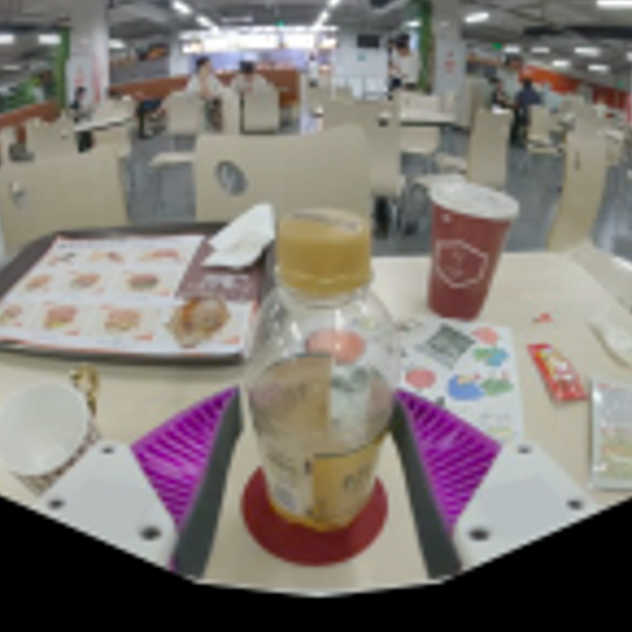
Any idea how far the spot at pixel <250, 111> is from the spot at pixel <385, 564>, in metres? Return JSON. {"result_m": 3.9}
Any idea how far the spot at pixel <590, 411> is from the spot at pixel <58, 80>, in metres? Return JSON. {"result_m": 7.5}
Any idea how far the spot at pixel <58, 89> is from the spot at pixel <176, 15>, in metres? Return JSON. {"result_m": 2.7}
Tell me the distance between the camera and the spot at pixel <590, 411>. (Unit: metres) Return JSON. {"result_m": 0.3}
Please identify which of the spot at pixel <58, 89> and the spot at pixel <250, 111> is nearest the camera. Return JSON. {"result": "spot at pixel <250, 111>"}
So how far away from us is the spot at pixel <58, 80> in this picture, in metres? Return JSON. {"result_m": 4.5}
